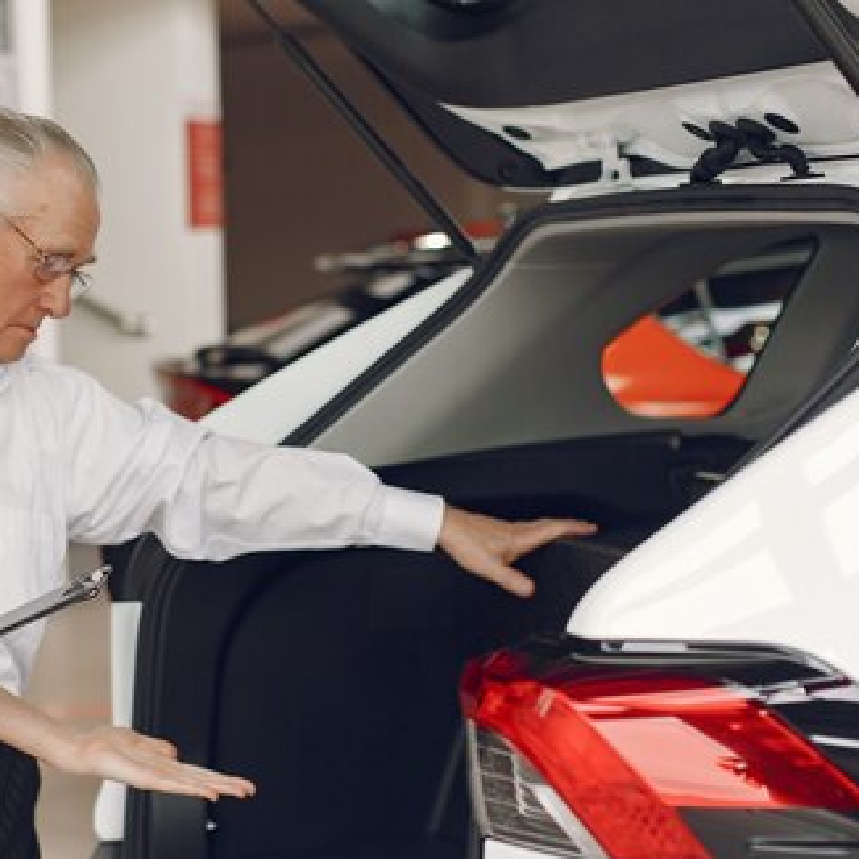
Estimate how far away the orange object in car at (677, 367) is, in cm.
590.2
